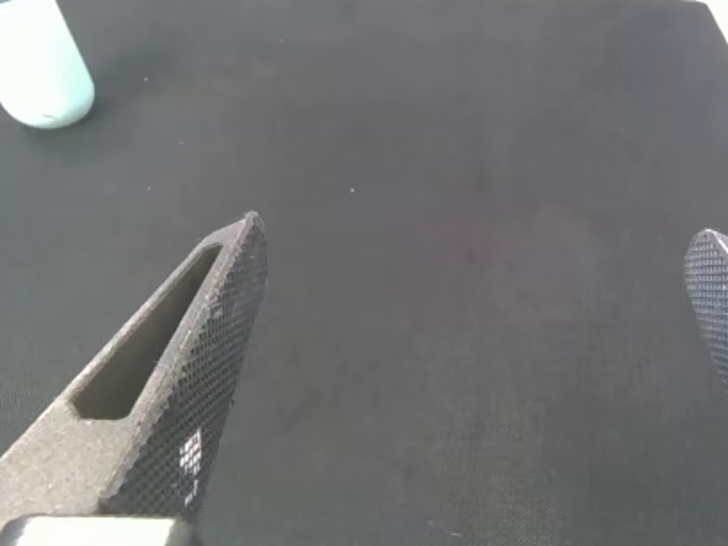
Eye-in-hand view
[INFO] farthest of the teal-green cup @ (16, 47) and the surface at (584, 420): The teal-green cup @ (16, 47)
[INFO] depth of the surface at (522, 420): 11.9 inches
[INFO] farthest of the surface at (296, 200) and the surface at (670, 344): The surface at (296, 200)
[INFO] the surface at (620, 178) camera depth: 16.6 inches
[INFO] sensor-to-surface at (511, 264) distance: 14.7 inches
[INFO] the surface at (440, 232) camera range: 15.6 inches
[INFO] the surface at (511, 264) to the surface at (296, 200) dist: 6.3 inches
